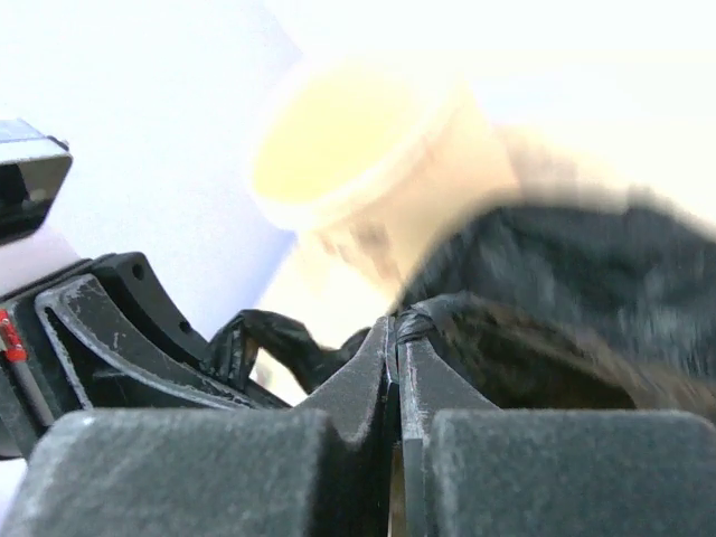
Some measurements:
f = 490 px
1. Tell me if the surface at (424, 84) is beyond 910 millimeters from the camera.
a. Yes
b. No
b
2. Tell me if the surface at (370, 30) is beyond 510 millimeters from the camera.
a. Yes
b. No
a
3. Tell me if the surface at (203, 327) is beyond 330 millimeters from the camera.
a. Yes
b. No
a
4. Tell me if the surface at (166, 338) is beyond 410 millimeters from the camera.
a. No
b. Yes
a
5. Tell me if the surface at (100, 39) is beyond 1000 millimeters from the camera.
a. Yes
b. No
b
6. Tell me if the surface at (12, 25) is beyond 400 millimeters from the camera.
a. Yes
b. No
a
